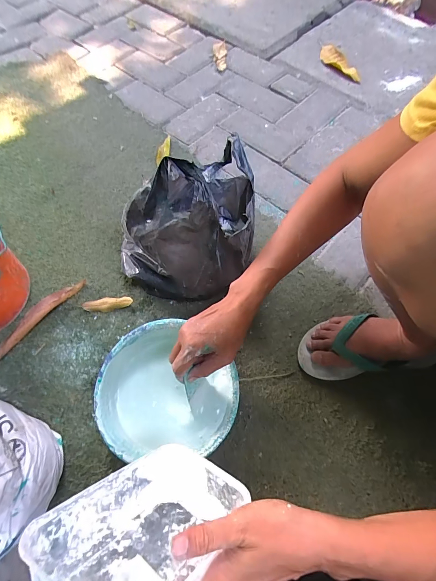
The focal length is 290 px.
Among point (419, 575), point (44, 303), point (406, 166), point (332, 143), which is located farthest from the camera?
point (332, 143)

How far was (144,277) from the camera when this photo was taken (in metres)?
0.51

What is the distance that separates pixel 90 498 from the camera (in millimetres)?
260

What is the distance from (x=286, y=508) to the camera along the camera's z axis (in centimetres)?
23.7

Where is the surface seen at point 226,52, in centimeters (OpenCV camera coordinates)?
(2.5, -72.7, 89.3)

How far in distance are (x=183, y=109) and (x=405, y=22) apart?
835 mm

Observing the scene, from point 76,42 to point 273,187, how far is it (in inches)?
34.34

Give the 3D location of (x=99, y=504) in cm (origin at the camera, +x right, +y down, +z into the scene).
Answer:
(-10.8, 19.3, 26.5)

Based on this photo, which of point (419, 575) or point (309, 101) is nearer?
point (419, 575)

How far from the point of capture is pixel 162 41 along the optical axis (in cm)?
94.6

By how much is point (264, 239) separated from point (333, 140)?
14.12 inches

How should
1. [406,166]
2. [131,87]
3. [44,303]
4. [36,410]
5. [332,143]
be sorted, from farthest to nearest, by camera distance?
1. [131,87]
2. [332,143]
3. [44,303]
4. [36,410]
5. [406,166]

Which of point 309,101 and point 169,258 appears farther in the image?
point 309,101

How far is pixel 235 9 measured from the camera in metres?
1.01

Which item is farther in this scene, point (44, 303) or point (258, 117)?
point (258, 117)

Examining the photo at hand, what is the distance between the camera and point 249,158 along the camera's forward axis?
0.71m

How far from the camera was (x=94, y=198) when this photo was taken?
64.4 centimetres

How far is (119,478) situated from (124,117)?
0.81 meters

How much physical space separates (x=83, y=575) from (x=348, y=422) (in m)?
0.39

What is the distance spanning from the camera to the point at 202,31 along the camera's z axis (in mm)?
944

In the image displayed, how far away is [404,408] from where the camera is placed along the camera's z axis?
484 mm

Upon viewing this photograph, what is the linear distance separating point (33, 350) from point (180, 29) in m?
1.08

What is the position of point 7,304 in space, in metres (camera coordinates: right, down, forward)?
(-0.348, 0.024, 0.483)
